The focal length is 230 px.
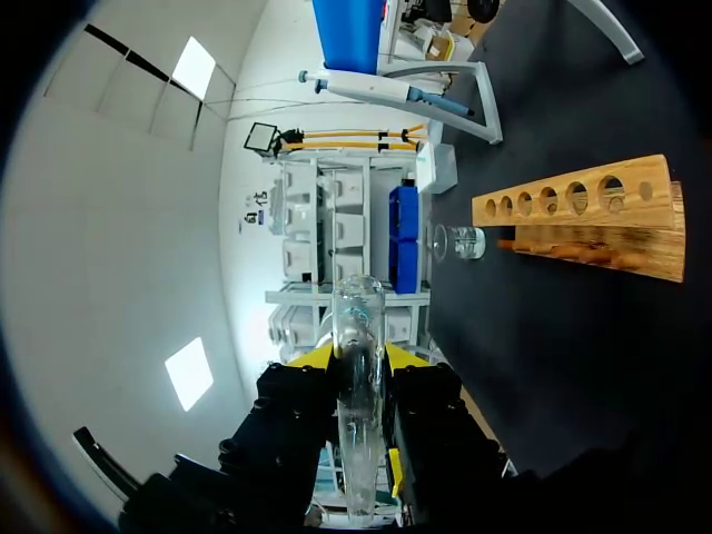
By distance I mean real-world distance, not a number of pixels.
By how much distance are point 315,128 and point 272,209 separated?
997mm

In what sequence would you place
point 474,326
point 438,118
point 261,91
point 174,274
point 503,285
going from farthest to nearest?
point 261,91
point 174,274
point 474,326
point 503,285
point 438,118

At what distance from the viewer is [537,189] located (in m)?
0.137

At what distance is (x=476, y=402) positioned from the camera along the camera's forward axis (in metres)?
0.356

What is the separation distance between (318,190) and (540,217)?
6.287 feet

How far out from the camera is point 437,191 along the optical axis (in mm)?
580

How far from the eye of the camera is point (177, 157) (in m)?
1.511

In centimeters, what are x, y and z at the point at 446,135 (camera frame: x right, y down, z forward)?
(22.0, -31.9, 51.3)

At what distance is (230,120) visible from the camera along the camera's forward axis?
86.38 inches

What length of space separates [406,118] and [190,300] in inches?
115.61

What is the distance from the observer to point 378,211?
2337mm

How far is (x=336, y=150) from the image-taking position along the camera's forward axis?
1.697m

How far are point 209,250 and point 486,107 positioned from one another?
2702 millimetres

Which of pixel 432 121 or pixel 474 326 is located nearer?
pixel 474 326

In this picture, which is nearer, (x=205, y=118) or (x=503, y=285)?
(x=503, y=285)

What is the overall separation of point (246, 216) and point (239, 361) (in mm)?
1863

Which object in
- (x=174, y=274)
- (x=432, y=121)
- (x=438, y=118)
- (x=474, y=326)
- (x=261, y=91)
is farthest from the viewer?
(x=261, y=91)

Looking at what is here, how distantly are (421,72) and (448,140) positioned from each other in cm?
25.3

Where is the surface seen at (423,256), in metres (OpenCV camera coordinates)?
(0.605, -0.033, 2.219)

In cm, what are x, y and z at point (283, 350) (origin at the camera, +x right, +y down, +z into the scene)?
(-73.7, 86.6, 202.7)

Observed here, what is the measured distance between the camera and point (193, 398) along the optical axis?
1567 mm

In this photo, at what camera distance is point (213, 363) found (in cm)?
212.3

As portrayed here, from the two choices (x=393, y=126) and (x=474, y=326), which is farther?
(x=393, y=126)
